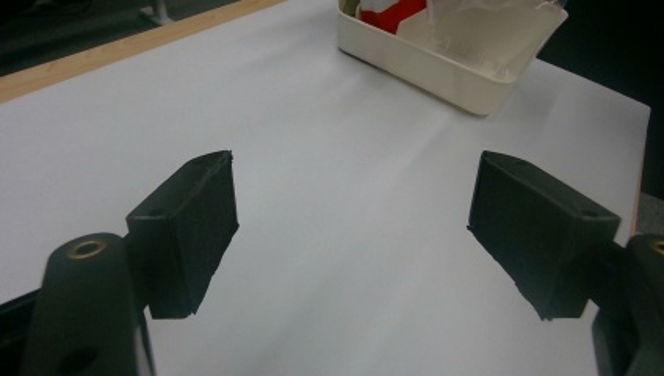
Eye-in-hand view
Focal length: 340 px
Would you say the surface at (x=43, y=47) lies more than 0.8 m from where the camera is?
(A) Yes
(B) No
A
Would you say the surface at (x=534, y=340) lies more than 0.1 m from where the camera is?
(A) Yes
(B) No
A
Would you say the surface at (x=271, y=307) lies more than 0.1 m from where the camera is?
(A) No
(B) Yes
B
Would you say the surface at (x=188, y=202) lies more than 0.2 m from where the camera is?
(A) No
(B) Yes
A
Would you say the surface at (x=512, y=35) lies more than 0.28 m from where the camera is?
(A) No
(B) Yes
B
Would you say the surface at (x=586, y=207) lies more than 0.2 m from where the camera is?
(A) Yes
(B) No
B
